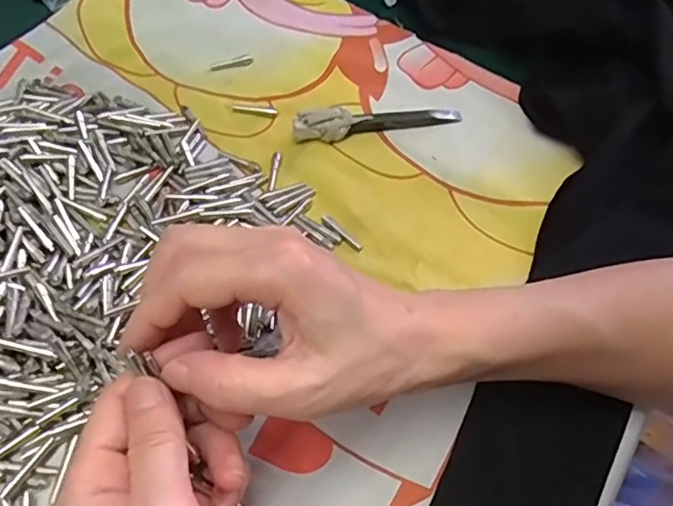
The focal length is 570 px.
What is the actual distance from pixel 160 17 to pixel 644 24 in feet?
1.04

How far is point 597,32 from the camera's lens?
0.38 m

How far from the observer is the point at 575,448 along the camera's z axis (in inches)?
10.33

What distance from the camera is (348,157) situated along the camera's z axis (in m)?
0.35

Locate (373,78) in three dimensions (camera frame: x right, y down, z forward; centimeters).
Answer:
(2.5, -11.7, 39.1)

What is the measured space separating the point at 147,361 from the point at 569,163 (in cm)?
26.7

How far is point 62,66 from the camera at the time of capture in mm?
382

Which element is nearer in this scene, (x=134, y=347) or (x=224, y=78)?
(x=134, y=347)

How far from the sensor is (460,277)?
0.32 meters

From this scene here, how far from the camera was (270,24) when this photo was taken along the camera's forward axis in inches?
16.44

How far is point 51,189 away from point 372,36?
0.777 ft

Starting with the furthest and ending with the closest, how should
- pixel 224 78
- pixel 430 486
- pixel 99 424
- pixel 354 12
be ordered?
pixel 354 12
pixel 224 78
pixel 430 486
pixel 99 424

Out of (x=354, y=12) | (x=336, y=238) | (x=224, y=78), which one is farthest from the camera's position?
(x=354, y=12)

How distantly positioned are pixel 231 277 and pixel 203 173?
0.503 feet

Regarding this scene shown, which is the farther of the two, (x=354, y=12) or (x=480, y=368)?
(x=354, y=12)

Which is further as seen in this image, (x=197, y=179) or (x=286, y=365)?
(x=197, y=179)

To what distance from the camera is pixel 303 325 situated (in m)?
0.20

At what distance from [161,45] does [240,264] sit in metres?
0.26

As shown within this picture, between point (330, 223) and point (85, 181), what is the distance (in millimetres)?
143

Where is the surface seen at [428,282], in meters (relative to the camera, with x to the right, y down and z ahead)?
(0.049, 0.016, 0.308)

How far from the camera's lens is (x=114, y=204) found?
32.7 centimetres

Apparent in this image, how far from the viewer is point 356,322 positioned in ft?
0.68

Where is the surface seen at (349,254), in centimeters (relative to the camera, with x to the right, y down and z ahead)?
(0.7, 0.1, 31.9)
